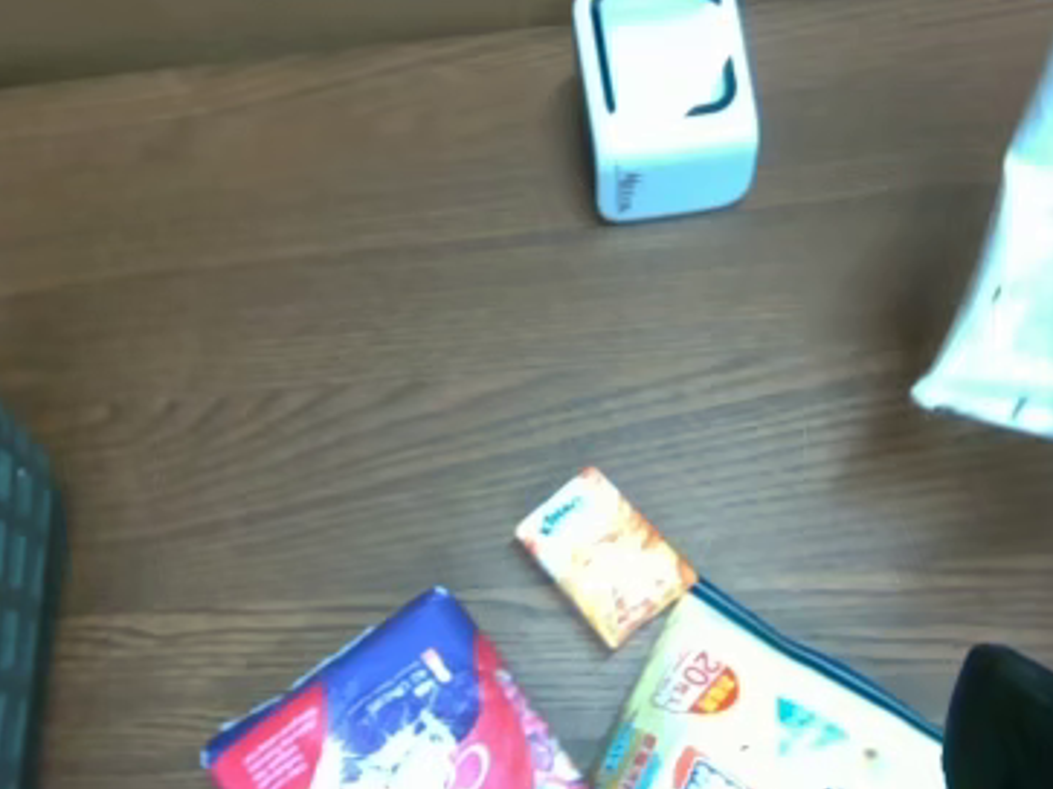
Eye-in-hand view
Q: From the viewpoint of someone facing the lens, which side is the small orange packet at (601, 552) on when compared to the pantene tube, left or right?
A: right
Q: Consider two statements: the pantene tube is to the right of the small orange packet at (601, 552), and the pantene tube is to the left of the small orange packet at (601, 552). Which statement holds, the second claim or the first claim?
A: the first claim
